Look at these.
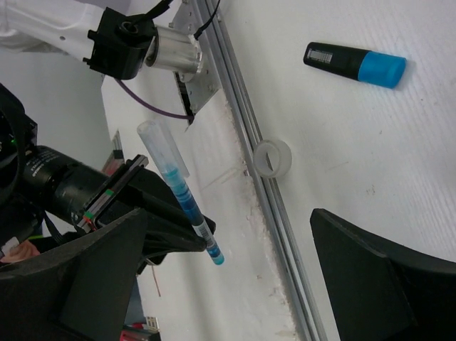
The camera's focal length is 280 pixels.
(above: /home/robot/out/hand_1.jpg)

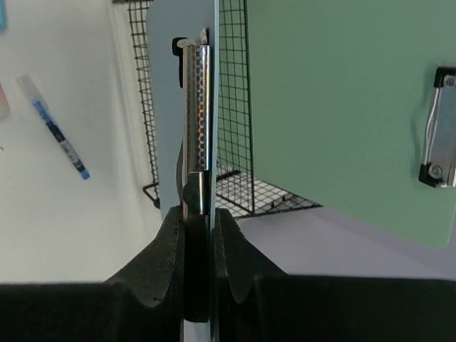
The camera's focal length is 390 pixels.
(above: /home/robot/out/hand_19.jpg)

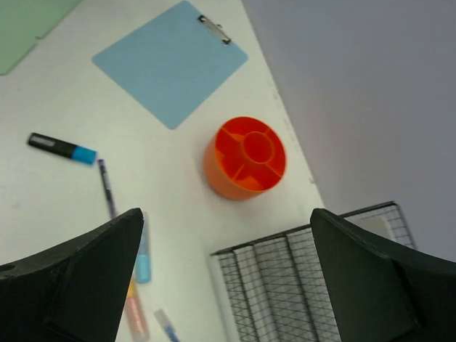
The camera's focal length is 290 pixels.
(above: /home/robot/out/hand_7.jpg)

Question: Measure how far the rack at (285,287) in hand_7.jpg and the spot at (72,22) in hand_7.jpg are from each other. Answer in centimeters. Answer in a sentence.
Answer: distance from the rack at (285,287) in hand_7.jpg to the spot at (72,22) in hand_7.jpg is roughly 68.4 centimetres

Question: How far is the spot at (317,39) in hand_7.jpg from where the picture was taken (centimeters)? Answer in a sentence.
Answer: Judging by eye, the spot at (317,39) in hand_7.jpg is 59.8 centimetres from the camera.

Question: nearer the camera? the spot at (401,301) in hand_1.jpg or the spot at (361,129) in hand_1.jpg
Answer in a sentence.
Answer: Comparing how far the spot at (401,301) in hand_1.jpg and the spot at (361,129) in hand_1.jpg are from the camera, the nearer is the spot at (401,301) in hand_1.jpg.

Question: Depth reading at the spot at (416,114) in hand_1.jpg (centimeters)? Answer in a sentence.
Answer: Judging by eye, the spot at (416,114) in hand_1.jpg is 23.3 centimetres from the camera.

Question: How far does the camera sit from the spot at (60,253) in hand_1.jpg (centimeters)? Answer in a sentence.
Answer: From the lens, the spot at (60,253) in hand_1.jpg is about 8.8 centimetres away.

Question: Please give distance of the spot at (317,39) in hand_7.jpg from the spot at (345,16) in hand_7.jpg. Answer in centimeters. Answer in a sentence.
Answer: From the spot at (317,39) in hand_7.jpg to the spot at (345,16) in hand_7.jpg it is 7.5 centimetres.

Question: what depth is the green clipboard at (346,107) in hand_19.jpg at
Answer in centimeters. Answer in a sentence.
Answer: The green clipboard at (346,107) in hand_19.jpg is at a depth of 36.6 centimetres.

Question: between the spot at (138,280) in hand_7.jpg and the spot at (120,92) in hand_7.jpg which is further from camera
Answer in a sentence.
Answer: Comparing the spot at (120,92) in hand_7.jpg and the spot at (138,280) in hand_7.jpg, the more distant object is the spot at (120,92) in hand_7.jpg.

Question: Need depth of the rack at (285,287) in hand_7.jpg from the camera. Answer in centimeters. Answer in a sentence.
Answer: From where the picture was taken, the rack at (285,287) in hand_7.jpg is about 55.7 centimetres away.

